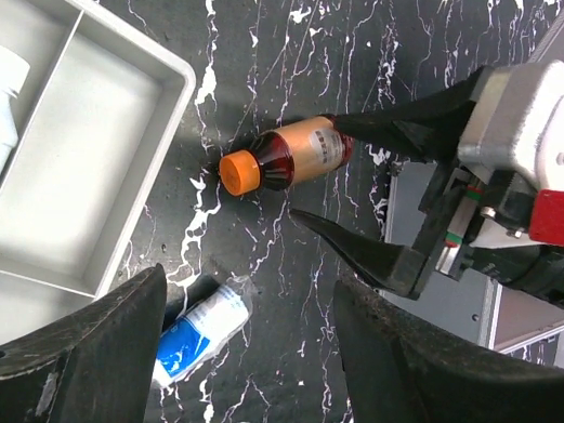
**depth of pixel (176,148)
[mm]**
290 millimeters, roughly.

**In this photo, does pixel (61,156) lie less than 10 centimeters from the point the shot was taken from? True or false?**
false

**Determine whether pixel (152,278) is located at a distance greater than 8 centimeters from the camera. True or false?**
true

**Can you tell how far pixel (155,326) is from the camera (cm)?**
Looks like 13.0 centimeters.

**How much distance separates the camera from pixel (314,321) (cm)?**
39.3 centimeters.

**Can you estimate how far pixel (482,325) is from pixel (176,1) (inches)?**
Roughly 13.2 inches in a straight line.

